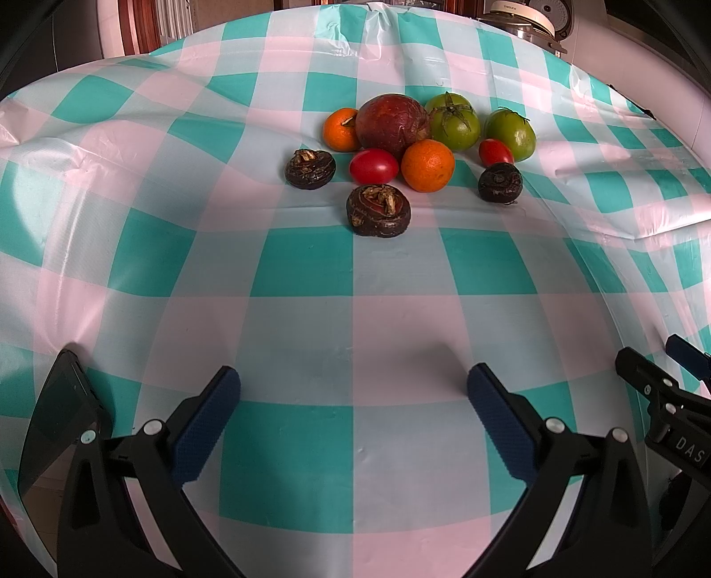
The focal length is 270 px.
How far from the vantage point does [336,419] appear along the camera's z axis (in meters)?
0.106

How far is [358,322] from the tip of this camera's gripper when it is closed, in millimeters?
21

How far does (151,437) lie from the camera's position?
0.055 m

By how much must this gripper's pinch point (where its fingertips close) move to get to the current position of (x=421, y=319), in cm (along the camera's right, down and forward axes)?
(3.4, -2.2, 0.3)

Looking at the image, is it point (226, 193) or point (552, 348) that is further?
point (226, 193)

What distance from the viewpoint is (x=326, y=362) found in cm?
12.2

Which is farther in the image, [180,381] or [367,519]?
[180,381]

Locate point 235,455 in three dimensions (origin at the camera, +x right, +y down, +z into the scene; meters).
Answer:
(-0.050, 0.070, 0.094)

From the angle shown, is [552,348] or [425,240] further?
[425,240]

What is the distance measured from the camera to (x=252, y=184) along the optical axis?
0.201 metres

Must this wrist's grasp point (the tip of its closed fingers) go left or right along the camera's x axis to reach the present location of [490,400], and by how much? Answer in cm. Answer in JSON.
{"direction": "right", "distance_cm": 5.1}

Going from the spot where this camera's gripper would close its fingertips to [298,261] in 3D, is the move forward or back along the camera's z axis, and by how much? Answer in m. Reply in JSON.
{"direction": "forward", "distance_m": 0.027}

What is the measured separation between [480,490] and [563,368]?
8.0 cm

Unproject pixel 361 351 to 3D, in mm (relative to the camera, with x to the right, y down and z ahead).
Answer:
(3, 27, 125)

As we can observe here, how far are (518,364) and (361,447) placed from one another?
8.6 centimetres

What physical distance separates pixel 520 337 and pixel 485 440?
59mm

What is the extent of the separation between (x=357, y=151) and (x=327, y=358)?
0.674 ft

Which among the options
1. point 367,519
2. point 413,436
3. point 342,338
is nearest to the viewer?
point 367,519

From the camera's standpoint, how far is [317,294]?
14.4cm

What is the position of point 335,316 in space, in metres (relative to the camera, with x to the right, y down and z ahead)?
(-0.009, 0.012, 0.136)

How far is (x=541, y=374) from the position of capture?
112 millimetres

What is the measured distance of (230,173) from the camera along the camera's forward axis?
0.183 m

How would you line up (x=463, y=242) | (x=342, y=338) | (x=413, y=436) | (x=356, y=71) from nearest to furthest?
(x=413, y=436) → (x=342, y=338) → (x=463, y=242) → (x=356, y=71)

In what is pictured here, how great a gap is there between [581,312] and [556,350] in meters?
0.043

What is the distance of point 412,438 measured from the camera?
100 millimetres

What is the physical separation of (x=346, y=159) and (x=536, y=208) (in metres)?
0.182

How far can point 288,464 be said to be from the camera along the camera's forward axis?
0.308 feet
